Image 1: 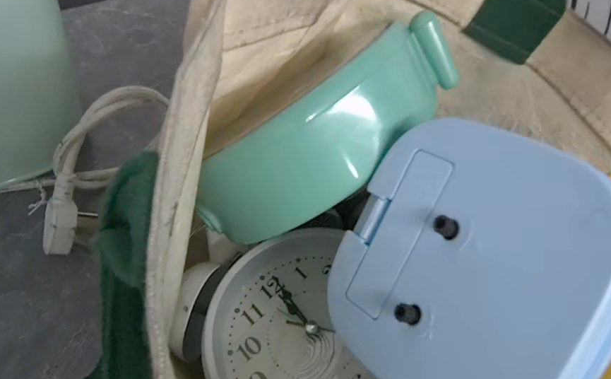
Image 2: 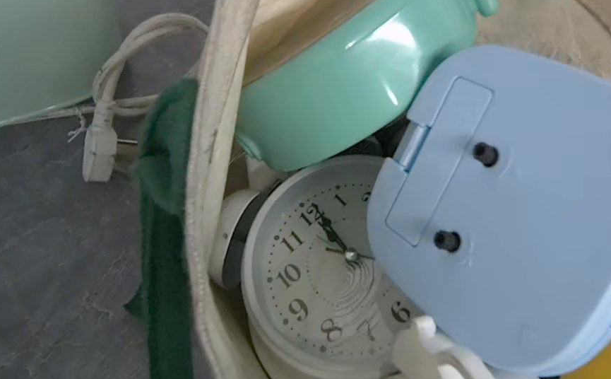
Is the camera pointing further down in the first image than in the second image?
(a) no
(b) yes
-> (a) no
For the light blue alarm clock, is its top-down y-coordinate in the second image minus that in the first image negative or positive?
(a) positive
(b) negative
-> (b) negative
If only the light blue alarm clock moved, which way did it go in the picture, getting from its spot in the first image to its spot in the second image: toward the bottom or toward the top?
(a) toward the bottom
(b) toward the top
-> (b) toward the top
